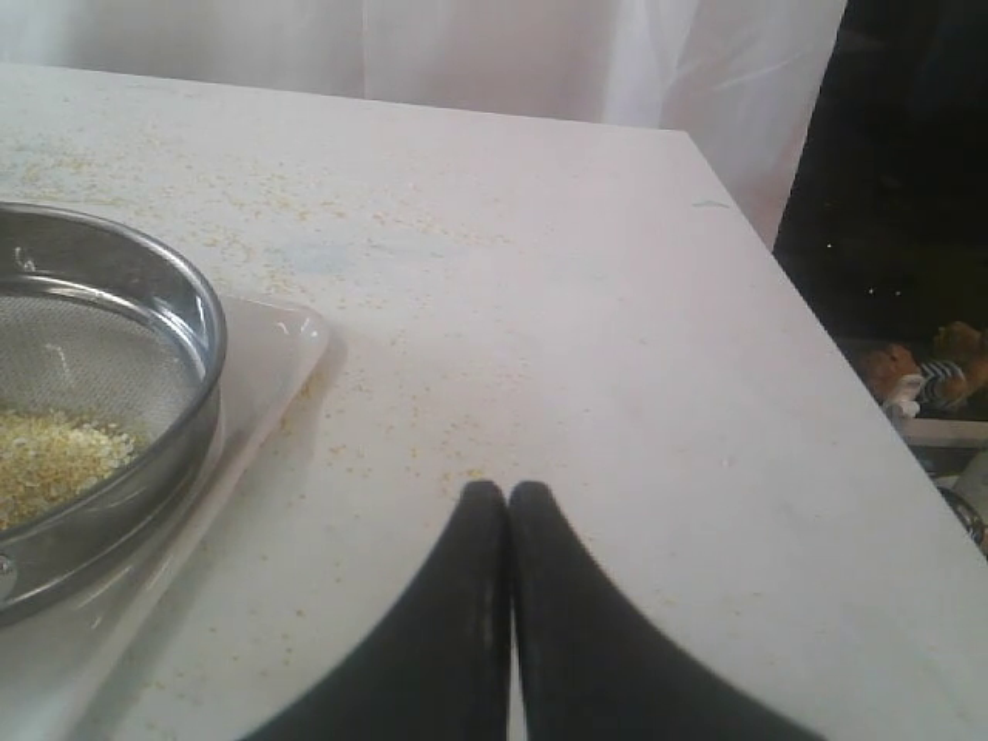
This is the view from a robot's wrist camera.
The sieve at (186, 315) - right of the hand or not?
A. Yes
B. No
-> B
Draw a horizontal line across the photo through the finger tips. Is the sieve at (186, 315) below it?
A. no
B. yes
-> A
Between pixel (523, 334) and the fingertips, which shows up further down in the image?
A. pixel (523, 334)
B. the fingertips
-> B
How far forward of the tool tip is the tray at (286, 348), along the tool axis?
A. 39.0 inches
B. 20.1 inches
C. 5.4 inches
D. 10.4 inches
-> D
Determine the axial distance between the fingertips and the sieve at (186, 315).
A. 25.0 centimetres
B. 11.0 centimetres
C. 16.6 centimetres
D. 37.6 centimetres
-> A
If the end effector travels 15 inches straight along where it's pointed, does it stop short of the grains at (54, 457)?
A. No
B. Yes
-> A
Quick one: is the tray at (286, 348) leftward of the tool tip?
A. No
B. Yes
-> B
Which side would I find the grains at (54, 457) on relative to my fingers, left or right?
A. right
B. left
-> B
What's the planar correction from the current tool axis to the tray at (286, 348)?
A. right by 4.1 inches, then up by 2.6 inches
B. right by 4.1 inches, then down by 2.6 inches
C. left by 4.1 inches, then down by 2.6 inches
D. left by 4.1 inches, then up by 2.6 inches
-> C
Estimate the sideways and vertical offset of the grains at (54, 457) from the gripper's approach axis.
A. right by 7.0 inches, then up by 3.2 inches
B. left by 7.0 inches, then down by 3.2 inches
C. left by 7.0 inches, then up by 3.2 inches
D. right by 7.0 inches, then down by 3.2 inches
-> B
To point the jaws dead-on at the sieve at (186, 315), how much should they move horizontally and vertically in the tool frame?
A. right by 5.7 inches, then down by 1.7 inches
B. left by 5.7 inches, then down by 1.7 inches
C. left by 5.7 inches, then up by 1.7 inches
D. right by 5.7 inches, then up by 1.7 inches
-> B
